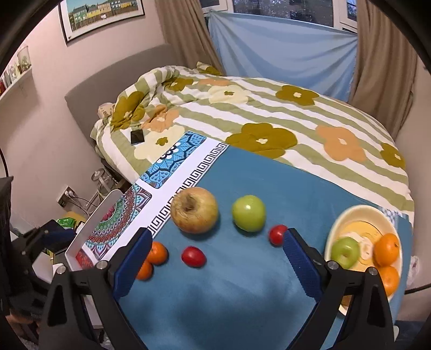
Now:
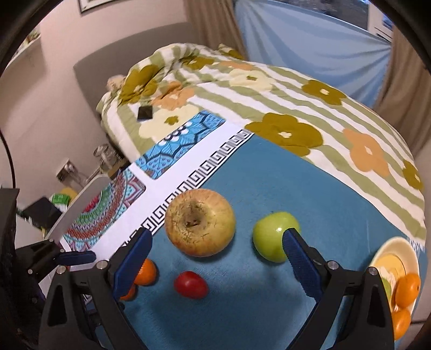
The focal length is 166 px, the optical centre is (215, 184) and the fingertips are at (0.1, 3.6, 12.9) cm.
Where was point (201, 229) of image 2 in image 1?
[194, 211]
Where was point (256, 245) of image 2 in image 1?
[235, 221]
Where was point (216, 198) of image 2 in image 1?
[202, 191]
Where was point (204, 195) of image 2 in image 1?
[194, 190]
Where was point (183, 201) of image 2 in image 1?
[181, 195]
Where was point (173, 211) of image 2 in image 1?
[175, 202]
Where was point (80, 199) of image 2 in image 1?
[98, 211]
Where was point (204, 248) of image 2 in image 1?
[198, 224]
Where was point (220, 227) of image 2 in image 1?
[207, 208]
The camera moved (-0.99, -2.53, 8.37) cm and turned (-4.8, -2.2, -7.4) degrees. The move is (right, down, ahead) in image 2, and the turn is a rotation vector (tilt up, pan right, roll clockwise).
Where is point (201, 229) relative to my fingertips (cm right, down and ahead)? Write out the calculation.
Same point in image 1: (194, 211)
Lens distortion: small
Without the rotation = (194, 211) rotated by (4.8, 2.2, 7.4) degrees = (198, 194)
Shift in y = 194 − 229 = -35 px
Pixels from centre = 194 − 184 = 10 px
Depth = (focal length × move down − pixels from centre × move ahead) ÷ shift = (166 × (-2.53) − 10 × 8.37) ÷ (-35) = (-419.98 − 83.7) ÷ (-35) = -503.68 ÷ (-35) = 14.4 cm
Right of the camera = (x − centre x) × depth ÷ focal length = (201 − 215) × 14.4 ÷ 166 = -1.2 cm
Down from the camera = (y − centre y) × depth ÷ focal length = (229 − 184) × 14.4 ÷ 166 = 3.9 cm
From the fingertips = (right, down, depth) − fingertips = (-1.2, 3.9, 14.4) − (0.1, 3.6, 12.9) = (-1.3, 0.3, 1.5) cm
Would the fingertips close on that exact spot? maybe
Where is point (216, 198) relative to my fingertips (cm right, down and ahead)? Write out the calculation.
Same point in image 1: (202, 191)
Lens distortion: small
Without the rotation = (202, 191) rotated by (4.8, 2.2, 7.4) degrees = (208, 176)
Shift in y = 176 − 198 = -22 px
Pixels from centre = 176 − 184 = -8 px
Depth = (focal length × move down − pixels from centre × move ahead) ÷ shift = (166 × (-2.53) − (-8) × 8.37) ÷ (-22) = (-419.98 − (-66.96)) ÷ (-22) = -353.02 ÷ (-22) = 16.0 cm
Right of the camera = (x − centre x) × depth ÷ focal length = (216 − 215) × 16.0 ÷ 166 = 0.1 cm
Down from the camera = (y − centre y) × depth ÷ focal length = (198 − 184) × 16.0 ÷ 166 = 1.3 cm
From the fingertips = (right, down, depth) − fingertips = (0.1, 1.3, 16.0) − (0.1, 3.6, 12.9) = (0.0, -2.3, 3.1) cm
Would the fingertips close on that exact spot? no
